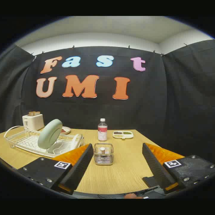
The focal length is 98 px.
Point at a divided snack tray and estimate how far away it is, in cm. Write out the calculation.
Position in the image: (123, 134)
Edge pixels: (112, 135), (133, 135)
Span in the image = 133 - 112 = 21 px
Actual span ~ 15.4 cm
Depth = focal length * actual span / span in the image = 98 * 15.4 / 21 = 71.9 cm
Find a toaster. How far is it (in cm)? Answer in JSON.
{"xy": [33, 120], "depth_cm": 56.6}
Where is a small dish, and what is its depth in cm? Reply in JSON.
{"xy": [66, 129], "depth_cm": 72.6}
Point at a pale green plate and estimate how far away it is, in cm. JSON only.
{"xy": [49, 134], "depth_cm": 29.2}
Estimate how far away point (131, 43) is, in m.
1.15
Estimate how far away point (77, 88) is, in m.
0.88
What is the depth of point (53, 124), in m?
0.32
